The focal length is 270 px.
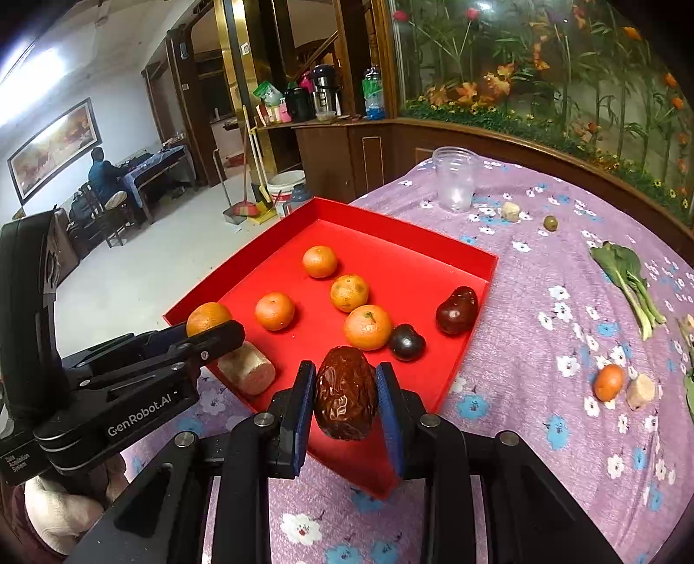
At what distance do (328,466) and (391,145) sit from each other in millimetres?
1527

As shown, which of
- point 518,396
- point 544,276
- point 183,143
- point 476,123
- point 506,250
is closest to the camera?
point 518,396

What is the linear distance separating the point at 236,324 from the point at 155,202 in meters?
4.052

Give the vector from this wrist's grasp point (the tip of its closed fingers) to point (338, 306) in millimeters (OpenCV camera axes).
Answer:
(-5, -30, 98)

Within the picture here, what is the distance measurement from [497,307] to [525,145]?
1112mm

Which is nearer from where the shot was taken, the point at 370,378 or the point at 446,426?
the point at 446,426

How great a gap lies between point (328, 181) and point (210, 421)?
161.6 centimetres

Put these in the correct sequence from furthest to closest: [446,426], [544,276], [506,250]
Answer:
[506,250] → [544,276] → [446,426]

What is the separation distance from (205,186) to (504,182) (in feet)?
12.304

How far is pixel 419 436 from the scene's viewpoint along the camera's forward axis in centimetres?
7.4

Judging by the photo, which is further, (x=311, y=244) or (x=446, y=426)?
(x=311, y=244)

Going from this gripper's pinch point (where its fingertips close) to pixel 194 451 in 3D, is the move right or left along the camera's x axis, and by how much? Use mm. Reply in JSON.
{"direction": "left", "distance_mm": 45}

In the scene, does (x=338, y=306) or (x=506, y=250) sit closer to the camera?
(x=338, y=306)

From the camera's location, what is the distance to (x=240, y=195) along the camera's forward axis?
255.5 centimetres

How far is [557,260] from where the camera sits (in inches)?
10.40

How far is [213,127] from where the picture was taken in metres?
3.356

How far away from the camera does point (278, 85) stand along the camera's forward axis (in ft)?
4.878

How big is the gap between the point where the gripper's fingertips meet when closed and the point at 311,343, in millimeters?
94

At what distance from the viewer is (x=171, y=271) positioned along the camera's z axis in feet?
5.858

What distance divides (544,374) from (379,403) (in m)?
0.169

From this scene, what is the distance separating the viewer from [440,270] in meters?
0.266

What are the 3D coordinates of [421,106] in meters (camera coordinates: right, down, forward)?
(0.409, -1.000, 1.077)

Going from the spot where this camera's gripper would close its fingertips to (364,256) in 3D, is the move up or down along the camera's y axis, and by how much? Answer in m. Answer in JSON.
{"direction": "up", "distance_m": 0.084}

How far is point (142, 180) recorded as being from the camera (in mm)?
2322

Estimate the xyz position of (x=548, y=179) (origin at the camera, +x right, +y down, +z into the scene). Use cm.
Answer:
(47.7, -27.7, 43.5)

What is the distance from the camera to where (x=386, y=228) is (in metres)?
0.293

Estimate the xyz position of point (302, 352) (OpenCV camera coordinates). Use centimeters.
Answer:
(-3.3, 4.4, 21.3)
